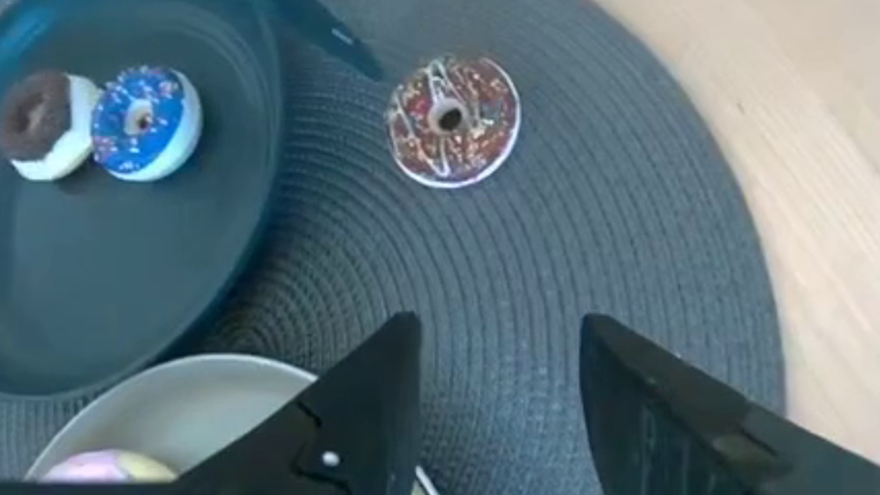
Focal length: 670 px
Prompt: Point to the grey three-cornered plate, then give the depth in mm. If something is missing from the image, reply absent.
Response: absent

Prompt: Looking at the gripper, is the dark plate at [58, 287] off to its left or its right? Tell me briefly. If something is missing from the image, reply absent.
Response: My answer: left.

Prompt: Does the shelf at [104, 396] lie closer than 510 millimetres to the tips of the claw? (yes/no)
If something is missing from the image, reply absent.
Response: absent

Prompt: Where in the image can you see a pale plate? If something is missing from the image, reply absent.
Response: [182, 397]

